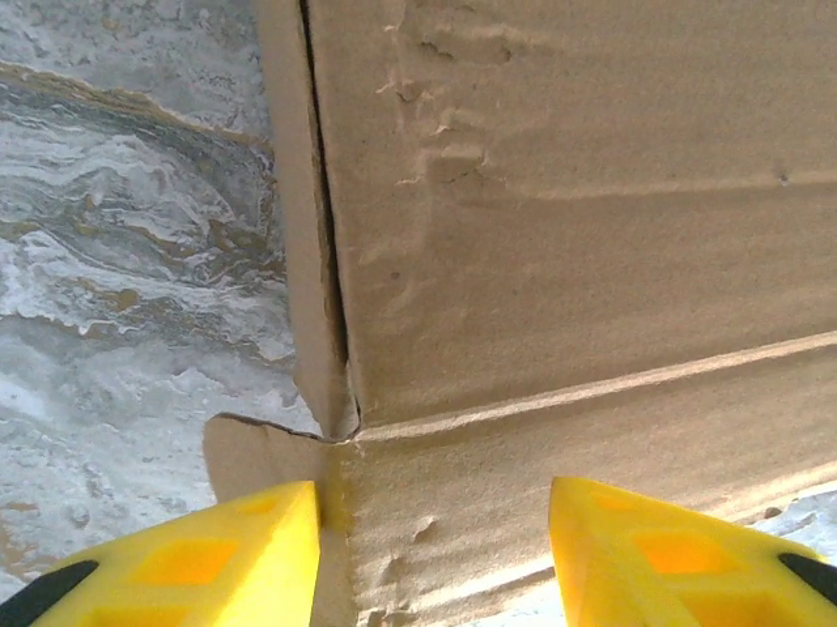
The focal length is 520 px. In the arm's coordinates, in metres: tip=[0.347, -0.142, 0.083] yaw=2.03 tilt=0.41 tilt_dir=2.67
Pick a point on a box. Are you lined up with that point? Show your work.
Box: pixel (559, 208)
Where the gripper would land: (419, 486)
Error right in the image ≈ 0.037 m
Error up in the image ≈ 0.053 m
Image right, in the arm's axes = (cos(yaw), sin(yaw)) = (cos(2.03), sin(2.03)) = (-0.443, 0.896)
Image up, in the arm's axes = (-sin(yaw), cos(yaw)) = (-0.896, -0.443)
Move = error right × image right + error up × image up = 0.037 × (-0.443, 0.896) + 0.053 × (-0.896, -0.443) = (-0.064, 0.010) m
Target = tip + move = (0.347, -0.142) + (-0.064, 0.010) = (0.283, -0.132) m
Length of the move = √((-0.064)² + 0.010²) = 0.065 m
Lined up (within 0.02 m)? 0.065 ≥ 0.02, so no
